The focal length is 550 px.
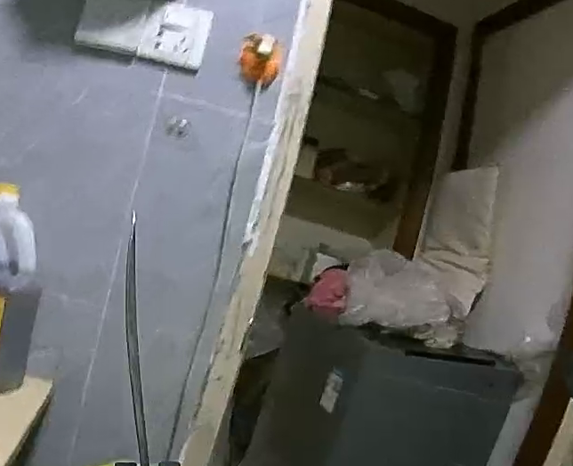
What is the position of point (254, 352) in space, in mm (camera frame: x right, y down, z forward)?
(-110, 425, 1931)

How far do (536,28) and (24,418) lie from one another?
184.9 centimetres

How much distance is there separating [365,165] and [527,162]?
0.731 m

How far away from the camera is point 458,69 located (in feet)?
6.910

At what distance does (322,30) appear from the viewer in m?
0.765

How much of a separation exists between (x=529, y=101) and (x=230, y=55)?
4.164ft

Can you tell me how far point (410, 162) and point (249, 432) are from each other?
1222mm

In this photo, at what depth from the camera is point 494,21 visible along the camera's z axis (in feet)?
6.211

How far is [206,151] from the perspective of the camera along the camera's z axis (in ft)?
2.361

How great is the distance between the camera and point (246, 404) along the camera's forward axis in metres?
1.740

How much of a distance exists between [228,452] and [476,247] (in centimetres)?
105.4

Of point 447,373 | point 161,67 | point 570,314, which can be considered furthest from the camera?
point 447,373

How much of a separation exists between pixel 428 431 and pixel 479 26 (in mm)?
1568

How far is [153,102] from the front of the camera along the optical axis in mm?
699

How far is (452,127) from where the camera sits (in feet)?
6.843

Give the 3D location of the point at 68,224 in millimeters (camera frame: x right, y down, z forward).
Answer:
(-283, -16, 677)

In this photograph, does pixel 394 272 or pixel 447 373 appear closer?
pixel 447 373

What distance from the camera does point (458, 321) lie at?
1349mm

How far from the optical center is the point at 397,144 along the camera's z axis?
2.189 meters

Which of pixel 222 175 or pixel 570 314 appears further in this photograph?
pixel 570 314

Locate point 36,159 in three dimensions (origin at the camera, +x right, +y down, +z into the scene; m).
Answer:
(-0.322, -0.107, 0.664)

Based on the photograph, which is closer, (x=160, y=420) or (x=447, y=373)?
(x=160, y=420)

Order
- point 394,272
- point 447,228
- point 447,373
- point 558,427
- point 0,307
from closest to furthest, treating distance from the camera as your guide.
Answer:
point 0,307, point 558,427, point 447,373, point 394,272, point 447,228
